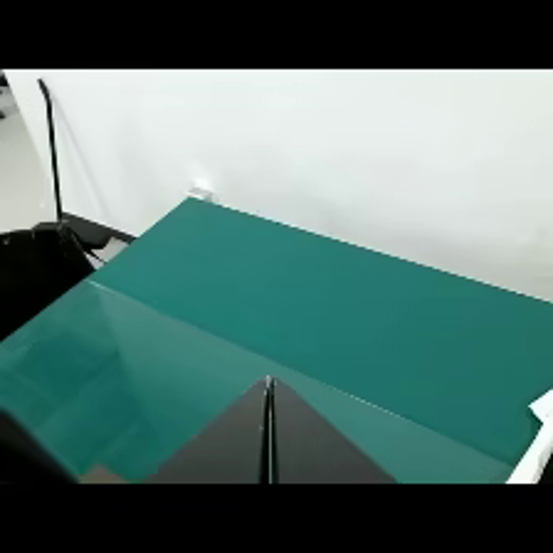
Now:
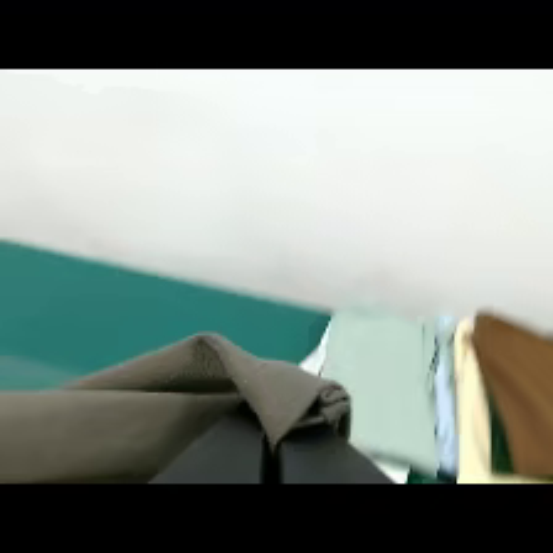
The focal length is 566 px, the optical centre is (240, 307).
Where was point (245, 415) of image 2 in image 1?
on the gripper
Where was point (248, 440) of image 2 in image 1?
on the gripper
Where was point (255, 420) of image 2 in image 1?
on the gripper
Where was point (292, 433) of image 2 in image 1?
on the gripper
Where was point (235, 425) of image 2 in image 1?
on the gripper
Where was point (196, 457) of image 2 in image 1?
on the gripper
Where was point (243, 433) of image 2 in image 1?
on the gripper
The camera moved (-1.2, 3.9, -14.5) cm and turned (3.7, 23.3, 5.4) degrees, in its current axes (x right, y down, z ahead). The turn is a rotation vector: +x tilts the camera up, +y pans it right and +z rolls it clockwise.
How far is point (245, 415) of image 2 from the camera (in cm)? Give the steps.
Match in image 1: it moves with the camera, so can't triangulate
Depth by eye ≈ 13.6 cm
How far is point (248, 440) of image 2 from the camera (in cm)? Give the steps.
Match in image 1: it moves with the camera, so can't triangulate
Depth by eye ≈ 12.3 cm
